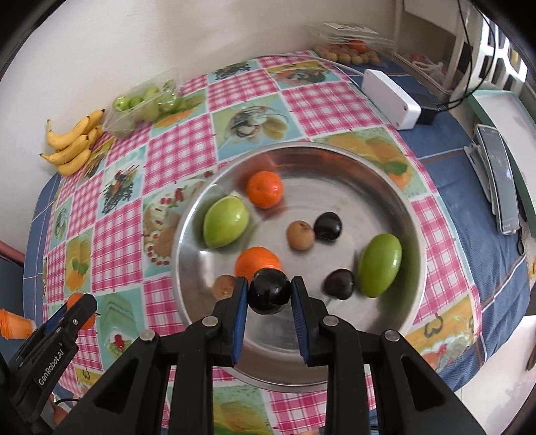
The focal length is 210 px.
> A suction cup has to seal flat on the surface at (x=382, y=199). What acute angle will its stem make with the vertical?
58°.
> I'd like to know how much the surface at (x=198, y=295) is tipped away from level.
58°.
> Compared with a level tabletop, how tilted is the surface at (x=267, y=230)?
1°.
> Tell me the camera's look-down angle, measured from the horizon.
65°.
